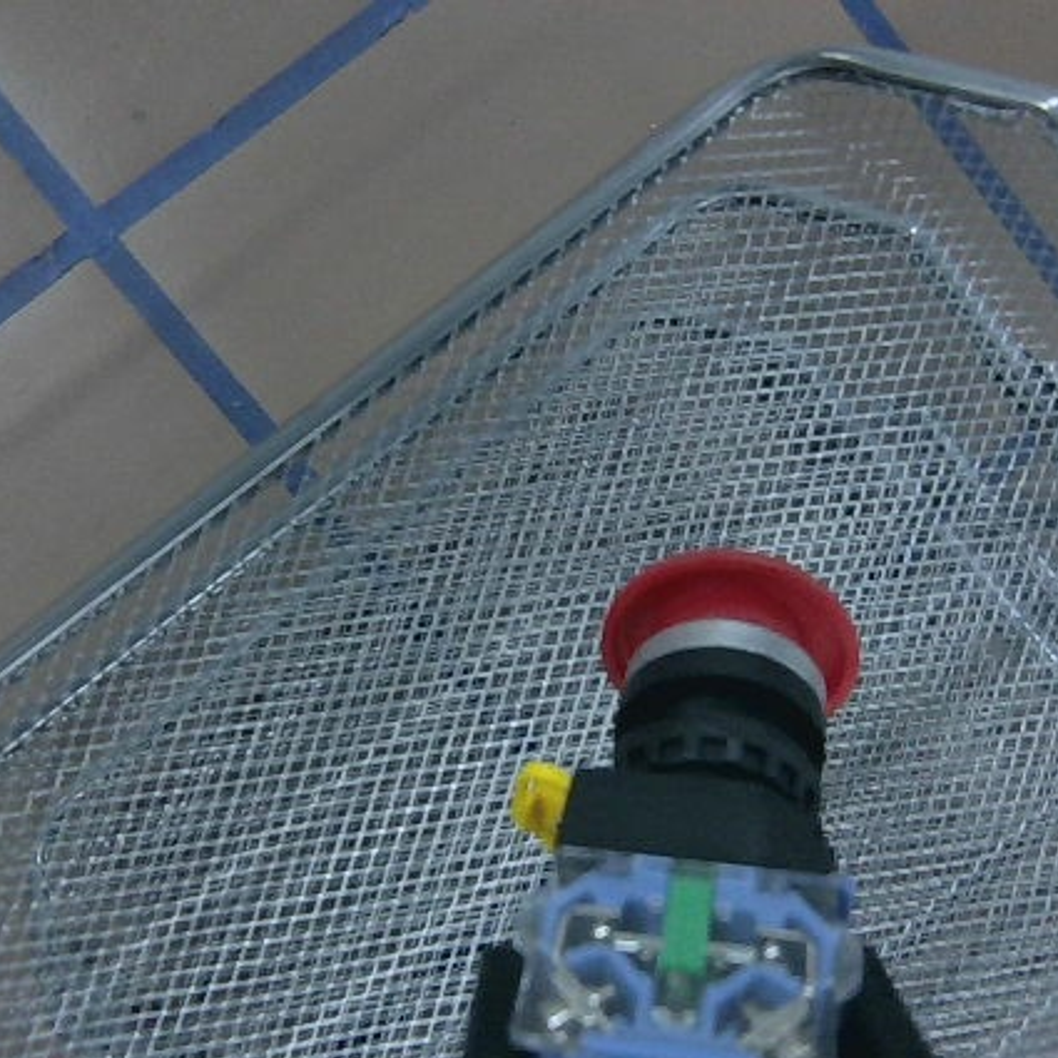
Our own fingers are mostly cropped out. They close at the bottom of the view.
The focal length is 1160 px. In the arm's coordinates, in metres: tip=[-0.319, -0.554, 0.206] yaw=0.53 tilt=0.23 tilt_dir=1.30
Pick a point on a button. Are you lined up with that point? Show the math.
Button: pixel (718, 748)
Spot straight below the gripper: (677, 1014)
Error right in the image ≈ 0.006 m
Error up in the image ≈ 0.037 m
Image right, in the arm's axes = (cos(yaw), sin(yaw)) = (cos(0.53), sin(0.53)) = (0.863, 0.506)
Image up, in the arm's axes = (-sin(yaw), cos(yaw)) = (-0.506, 0.863)
Move = error right · image right + error up · image up = 0.006 · (0.863, 0.506) + 0.037 · (-0.506, 0.863) = (-0.014, 0.035) m
Goal = tip + move = (-0.319, -0.554) + (-0.014, 0.035) = (-0.333, -0.519) m
Distance to move = √((-0.014)² + 0.035²) = 0.038 m
Lined up (within 0.02 m)? 0.038 ≥ 0.02, so no
